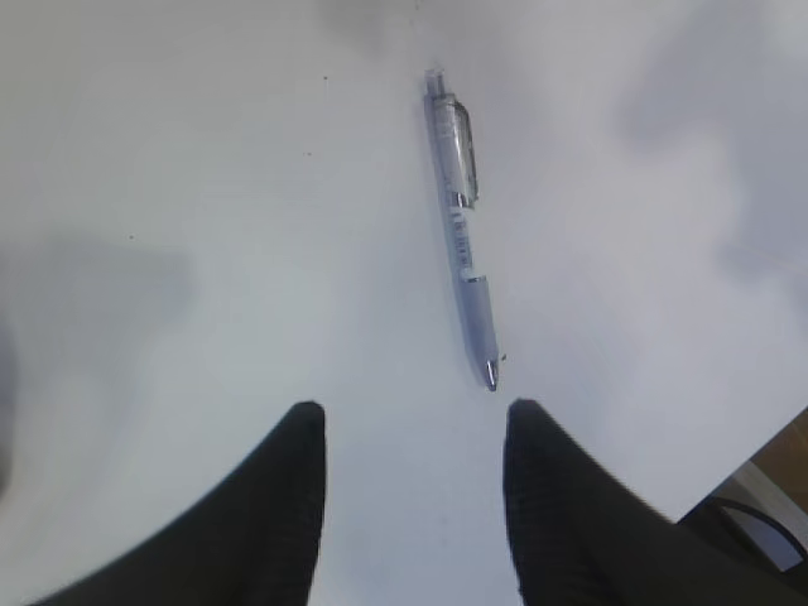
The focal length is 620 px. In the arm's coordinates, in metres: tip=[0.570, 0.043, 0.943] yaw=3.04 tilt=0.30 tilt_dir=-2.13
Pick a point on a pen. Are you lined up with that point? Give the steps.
Pen: at (450, 116)
Spot straight below the gripper: (361, 313)
Error right in the picture: about 0.039 m
Error up in the picture: about 0.089 m
Picture right, in the arm's axes = (cos(yaw), sin(yaw)) = (cos(3.04), sin(3.04)) = (-0.995, 0.101)
Picture up, in the arm's axes = (-sin(yaw), cos(yaw)) = (-0.101, -0.995)
Move = error right * picture right + error up * picture up = 0.039 * (-0.995, 0.101) + 0.089 * (-0.101, -0.995) = (-0.048, -0.085) m
New position = tip + move = (0.570, 0.043) + (-0.048, -0.085) = (0.522, -0.042) m
Distance to move = sqrt((-0.048)^2 + (-0.085)^2) = 0.098 m
Lined up (within 0.02 m)? 0.098 >= 0.02, so no
